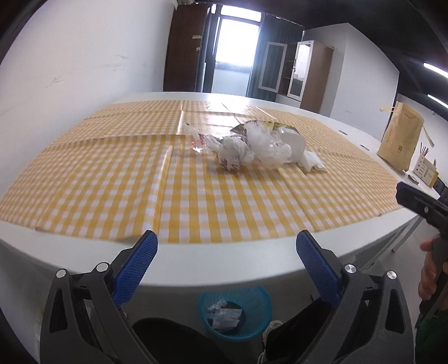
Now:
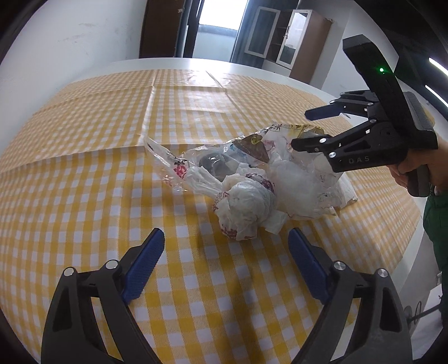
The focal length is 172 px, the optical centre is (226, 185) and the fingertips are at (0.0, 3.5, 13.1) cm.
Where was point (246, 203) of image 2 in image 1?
[231, 144]
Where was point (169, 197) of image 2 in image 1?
[193, 154]
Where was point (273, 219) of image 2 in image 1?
[247, 156]
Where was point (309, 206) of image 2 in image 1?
[266, 149]
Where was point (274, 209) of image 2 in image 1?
[247, 151]
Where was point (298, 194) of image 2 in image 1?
[258, 144]
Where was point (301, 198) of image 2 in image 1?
[261, 145]
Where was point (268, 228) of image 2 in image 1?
[244, 160]
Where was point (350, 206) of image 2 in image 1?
[319, 173]
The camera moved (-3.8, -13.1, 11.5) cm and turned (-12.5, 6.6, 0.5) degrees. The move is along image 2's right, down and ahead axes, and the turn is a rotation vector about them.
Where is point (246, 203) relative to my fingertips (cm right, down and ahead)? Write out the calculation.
In image 1: (231, 144)
Lens distortion: small
Without the rotation = (231, 144) rotated by (12.5, -6.6, -0.5) degrees = (210, 101)
Parallax in y = 101 - 203 = -102 px
Pixels from centre = 101 - 185 = -84 px
Depth = (focal length · move down - pixels from centre · move ahead) / parallax = (172 · (-13.1) - (-84) · 11.5) / (-102) = (-2253.2 - (-966)) / (-102) = -1287.2 / (-102) = 12.6 cm
Right of the camera = (x - centre x) · depth / focal length = (246 - 226) · 12.6 / 172 = 1.5 cm
Down from the camera = (y - centre y) · depth / focal length = (203 - 185) · 12.6 / 172 = 1.3 cm
From the fingertips = (right, down, depth) - fingertips = (1.5, 1.3, 12.6) - (0.0, 3.5, 13.1) = (1.5, -2.2, -0.5) cm
Between the fingers? no
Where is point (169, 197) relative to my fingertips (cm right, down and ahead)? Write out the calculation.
In image 1: (193, 154)
Lens distortion: small
Without the rotation = (193, 154) rotated by (12.5, -6.6, -0.5) degrees = (168, 112)
Parallax in y = 112 - 197 = -85 px
Pixels from centre = 112 - 185 = -73 px
Depth = (focal length · move down - pixels from centre · move ahead) / parallax = (172 · (-13.1) - (-73) · 11.5) / (-85) = (-2253.2 - (-839.5)) / (-85) = -1413.7 / (-85) = 16.6 cm
Right of the camera ≈ -5.7 cm
Down from the camera ≈ 1.2 cm
From the fingertips = (right, down, depth) - fingertips = (-5.7, 1.2, 16.6) - (0.0, 3.5, 13.1) = (-5.7, -2.3, 3.5) cm
Between the fingers? no
